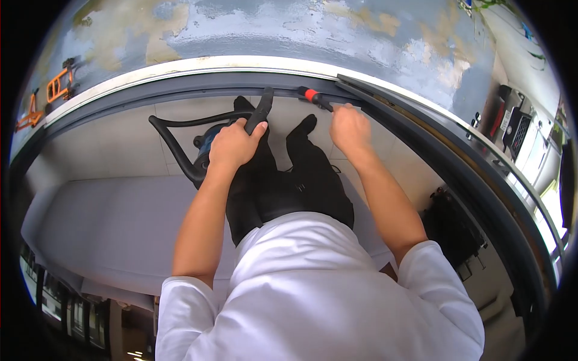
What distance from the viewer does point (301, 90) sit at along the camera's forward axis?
477 mm

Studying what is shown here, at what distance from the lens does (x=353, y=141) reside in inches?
13.01

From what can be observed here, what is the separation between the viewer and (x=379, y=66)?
1.075m

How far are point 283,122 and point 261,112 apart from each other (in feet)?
2.657

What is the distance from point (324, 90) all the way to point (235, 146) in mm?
356

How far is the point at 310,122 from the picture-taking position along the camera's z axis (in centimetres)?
110.5

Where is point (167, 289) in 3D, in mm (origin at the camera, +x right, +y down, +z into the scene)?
(-209, 173, 219)

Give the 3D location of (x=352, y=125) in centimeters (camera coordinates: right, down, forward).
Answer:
(11.6, -11.6, 33.1)

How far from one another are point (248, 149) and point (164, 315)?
1.089ft

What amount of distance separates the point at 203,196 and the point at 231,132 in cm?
13.4

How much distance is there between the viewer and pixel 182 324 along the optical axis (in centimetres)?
16.0

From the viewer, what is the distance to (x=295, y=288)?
202mm

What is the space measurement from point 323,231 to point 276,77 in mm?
457

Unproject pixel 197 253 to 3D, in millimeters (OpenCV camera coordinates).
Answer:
(-161, 113, 269)

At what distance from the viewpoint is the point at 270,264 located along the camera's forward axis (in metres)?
0.264

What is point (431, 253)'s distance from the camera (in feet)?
0.734

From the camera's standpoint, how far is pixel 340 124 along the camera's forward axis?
1.106 ft
